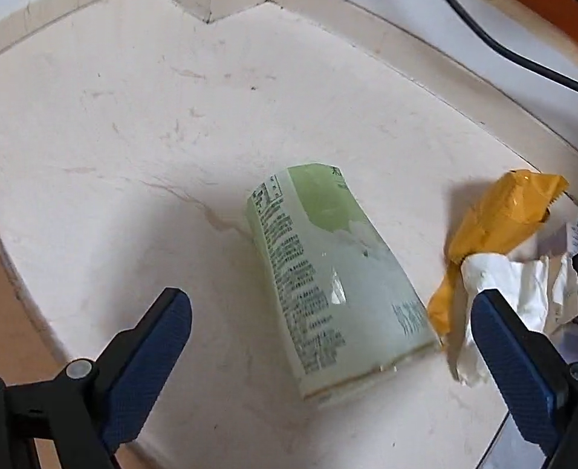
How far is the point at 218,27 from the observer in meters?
0.314

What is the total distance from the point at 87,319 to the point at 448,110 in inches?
12.12

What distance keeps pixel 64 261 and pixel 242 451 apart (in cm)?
14.2

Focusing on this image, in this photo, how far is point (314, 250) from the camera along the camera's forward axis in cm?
14.8

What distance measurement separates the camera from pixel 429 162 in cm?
25.5

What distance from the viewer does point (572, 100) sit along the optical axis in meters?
0.205

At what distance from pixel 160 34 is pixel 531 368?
1.207 ft

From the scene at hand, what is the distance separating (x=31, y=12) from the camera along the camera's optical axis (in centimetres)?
27.8

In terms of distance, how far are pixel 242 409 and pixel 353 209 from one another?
0.111 meters

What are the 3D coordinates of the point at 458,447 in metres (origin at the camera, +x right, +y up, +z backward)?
(0.086, -0.118, -0.162)

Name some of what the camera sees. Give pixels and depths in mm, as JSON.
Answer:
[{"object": "pale green bottle", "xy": [335, 285], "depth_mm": 140}, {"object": "cream worktop", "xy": [135, 122], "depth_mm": 247}]

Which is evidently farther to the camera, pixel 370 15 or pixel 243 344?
pixel 370 15

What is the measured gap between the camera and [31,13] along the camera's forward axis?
0.915ft

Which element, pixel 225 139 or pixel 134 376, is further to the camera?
pixel 225 139

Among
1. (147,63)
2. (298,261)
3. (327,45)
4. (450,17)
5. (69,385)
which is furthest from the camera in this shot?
(327,45)

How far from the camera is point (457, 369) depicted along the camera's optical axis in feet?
0.589

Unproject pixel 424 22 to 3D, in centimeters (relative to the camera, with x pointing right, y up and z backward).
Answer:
(10.9, 17.3, -25.5)

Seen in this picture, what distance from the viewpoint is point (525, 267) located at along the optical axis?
0.569 ft
